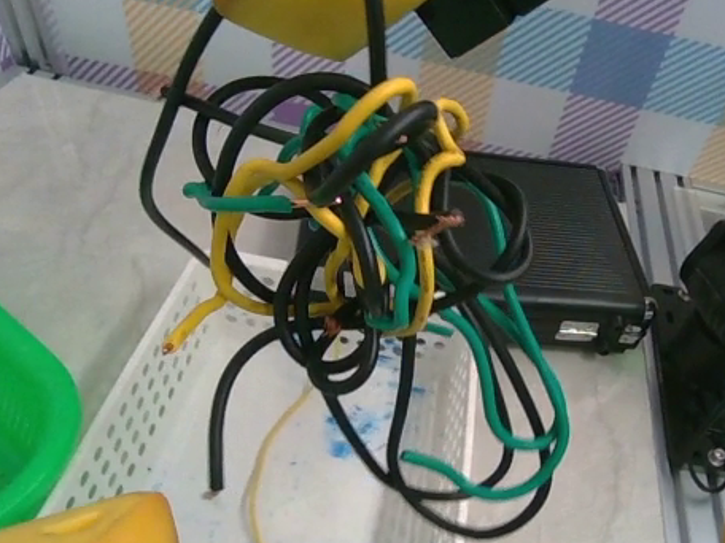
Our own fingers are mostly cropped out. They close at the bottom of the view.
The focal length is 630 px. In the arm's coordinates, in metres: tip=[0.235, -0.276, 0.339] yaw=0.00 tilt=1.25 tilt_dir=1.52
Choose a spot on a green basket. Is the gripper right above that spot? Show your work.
Green basket: pixel (13, 413)
Where the gripper would land: below the image
Error right in the image ~ -0.233 m
Error up in the image ~ 0.181 m
Image right, in the arm's axes = (cos(yaw), sin(yaw)) = (cos(0.00), sin(0.00)) = (1.000, 0.000)
Image up, in the arm's axes = (-sin(yaw), cos(yaw)) = (0.000, 1.000)
Move = error right * image right + error up * image up = -0.233 * (1.000, 0.000) + 0.181 * (0.000, 1.000) = (-0.233, 0.181) m
New position = tip + move = (0.235, -0.276) + (-0.233, 0.181) = (0.002, -0.095) m
Length of the move = sqrt((-0.233)**2 + 0.181**2) = 0.295 m
Lined up (within 0.02 m)? 0.295 >= 0.02, so no
